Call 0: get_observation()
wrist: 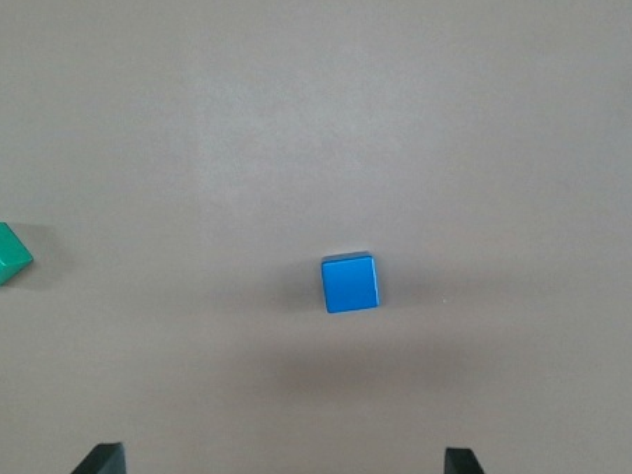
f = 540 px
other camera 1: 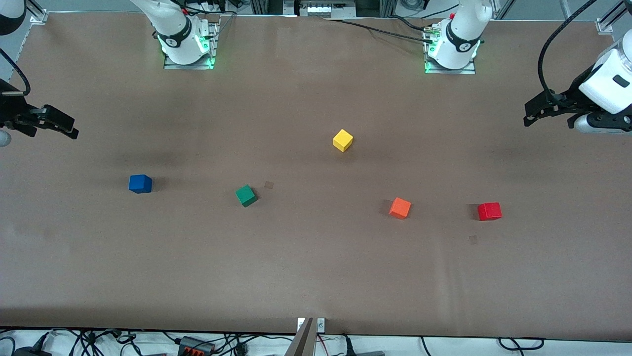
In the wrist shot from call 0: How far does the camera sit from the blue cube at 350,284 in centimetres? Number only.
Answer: 50.8
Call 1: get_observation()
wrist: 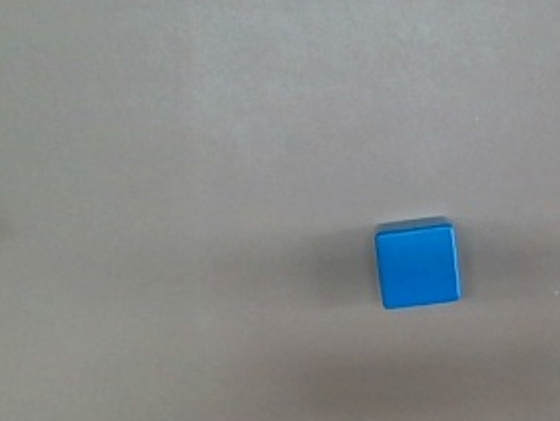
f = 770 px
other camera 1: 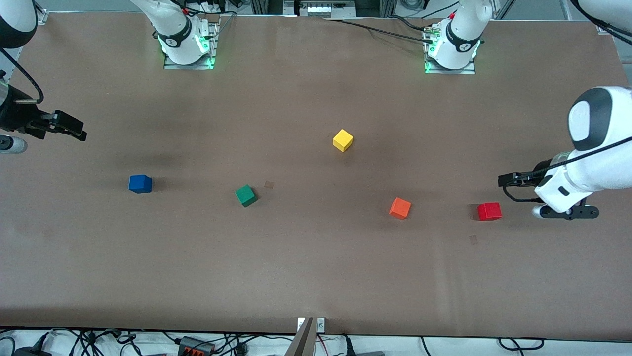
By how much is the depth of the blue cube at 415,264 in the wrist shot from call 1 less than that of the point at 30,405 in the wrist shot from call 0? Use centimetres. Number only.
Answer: 10.0
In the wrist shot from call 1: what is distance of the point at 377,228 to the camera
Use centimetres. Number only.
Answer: 52.6
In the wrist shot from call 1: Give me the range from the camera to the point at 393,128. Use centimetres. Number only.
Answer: 51.7
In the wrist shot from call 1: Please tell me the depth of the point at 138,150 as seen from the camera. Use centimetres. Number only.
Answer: 54.3
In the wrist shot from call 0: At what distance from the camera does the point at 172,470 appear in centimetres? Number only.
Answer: 57.9
